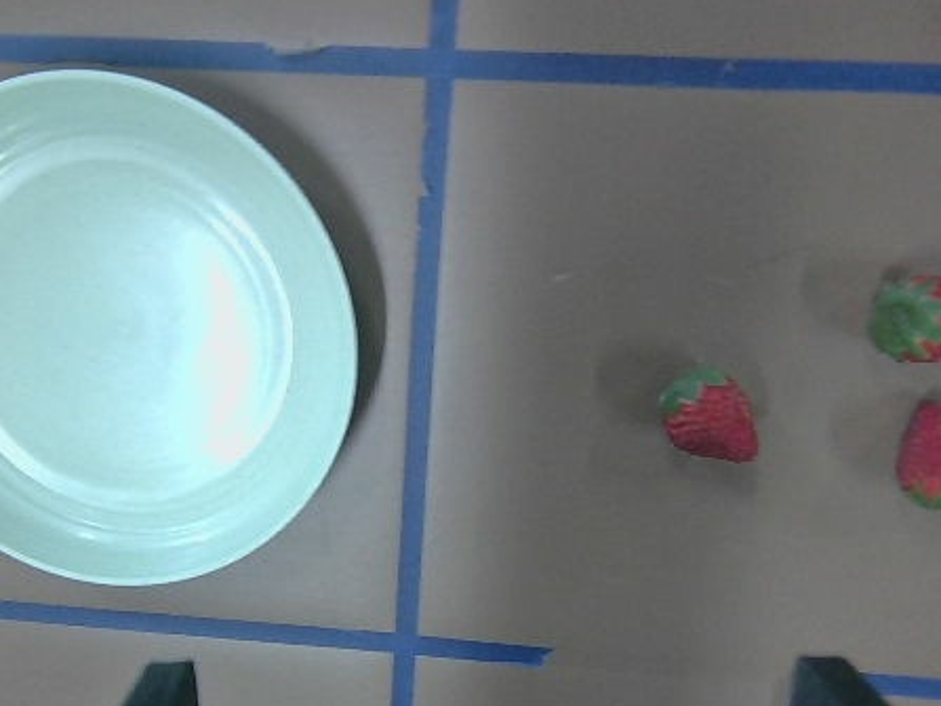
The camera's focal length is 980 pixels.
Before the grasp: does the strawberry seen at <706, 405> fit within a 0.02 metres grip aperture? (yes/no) No
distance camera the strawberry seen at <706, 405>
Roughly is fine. 0.35 metres
